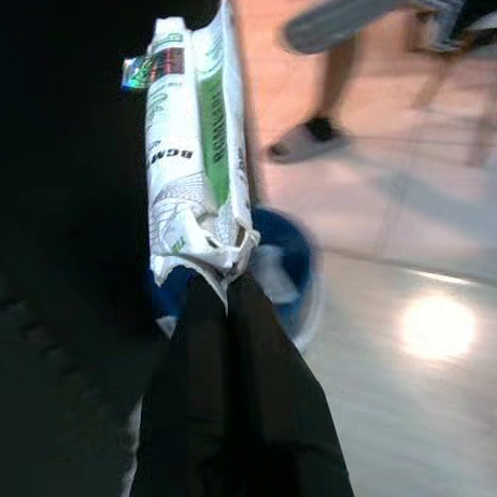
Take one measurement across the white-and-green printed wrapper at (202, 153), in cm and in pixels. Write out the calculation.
True size ≈ 3.1 cm
Endpoints: (147, 161), (245, 147)
Apparent size = √((245 - 147)² + (161 - 147)²) = 99 px
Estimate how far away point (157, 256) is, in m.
0.115
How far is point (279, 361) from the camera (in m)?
0.070
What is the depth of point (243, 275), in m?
0.091
